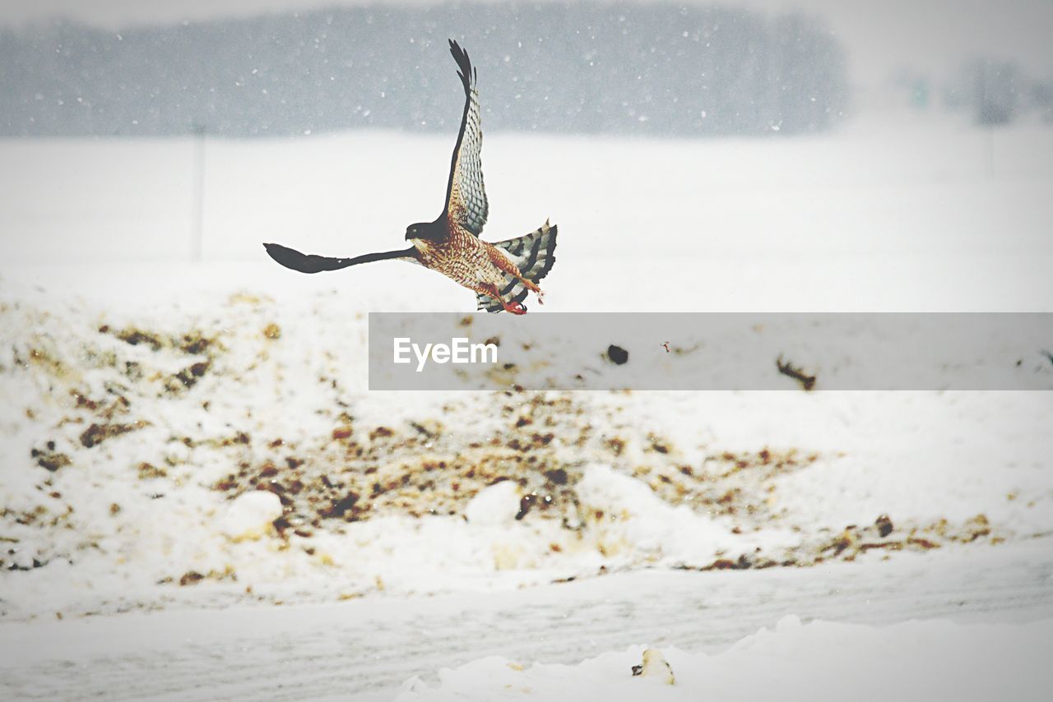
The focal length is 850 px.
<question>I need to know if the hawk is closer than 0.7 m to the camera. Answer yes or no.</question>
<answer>No</answer>
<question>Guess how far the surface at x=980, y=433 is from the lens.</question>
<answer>1.32 m</answer>
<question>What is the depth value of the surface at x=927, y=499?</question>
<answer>1.31 m</answer>
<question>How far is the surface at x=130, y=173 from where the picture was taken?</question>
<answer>1.33 m</answer>
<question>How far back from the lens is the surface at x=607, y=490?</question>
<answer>1.30 m</answer>
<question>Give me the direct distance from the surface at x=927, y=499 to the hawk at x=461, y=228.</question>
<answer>0.83 m</answer>
